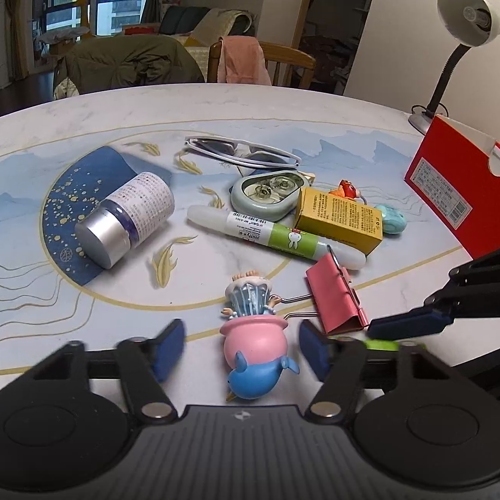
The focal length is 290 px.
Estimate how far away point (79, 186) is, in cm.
24.5
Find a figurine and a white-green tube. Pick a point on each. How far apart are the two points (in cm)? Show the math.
Figurine: pixel (256, 342), depth ≈ 13.4 cm
White-green tube: pixel (267, 233), depth ≈ 21.6 cm
Offset in the image plane ≈ 6.0 cm
Depth offset = 21.6 - 13.4 = 8.2 cm
Distance = sqrt(offset in the image plane^2 + depth offset^2) = sqrt(6.0^2 + 8.2^2) = 10.2 cm
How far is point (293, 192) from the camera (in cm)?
25.8
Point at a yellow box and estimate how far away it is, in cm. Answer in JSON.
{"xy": [345, 221], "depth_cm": 21.7}
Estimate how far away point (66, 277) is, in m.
0.181
